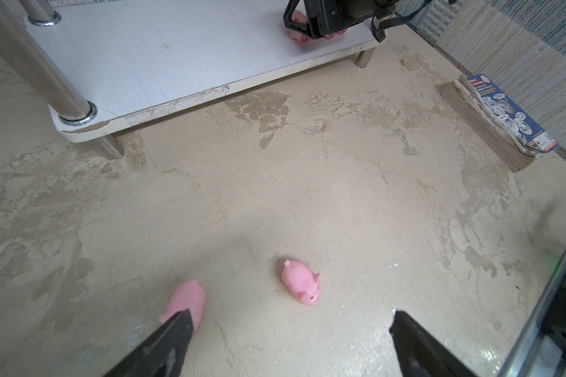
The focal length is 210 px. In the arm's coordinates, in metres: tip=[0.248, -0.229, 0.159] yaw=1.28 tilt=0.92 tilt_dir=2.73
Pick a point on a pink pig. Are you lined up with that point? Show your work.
Pink pig: pixel (301, 281)
Spot straight below the gripper: (268, 295)
Gap right in the picture ≈ 0.031 m
Gap up in the picture ≈ 0.012 m
Picture right, in the arm's axes = (cos(yaw), sin(yaw)) = (cos(1.28), sin(1.28)) = (0.287, 0.958)
Picture up, in the arm's axes = (-sin(yaw), cos(yaw)) = (-0.958, 0.287)
Move = gap right × picture right + gap up × picture up = 0.031 × (0.287, 0.958) + 0.012 × (-0.958, 0.287) = (-0.003, 0.033) m
New position = tip + move = (0.248, -0.229) + (-0.003, 0.033) = (0.245, -0.196) m
Length of the move = √((-0.003)² + 0.033²) = 0.033 m
Lined up (within 0.02 m)? 0.033 ≥ 0.02, so no
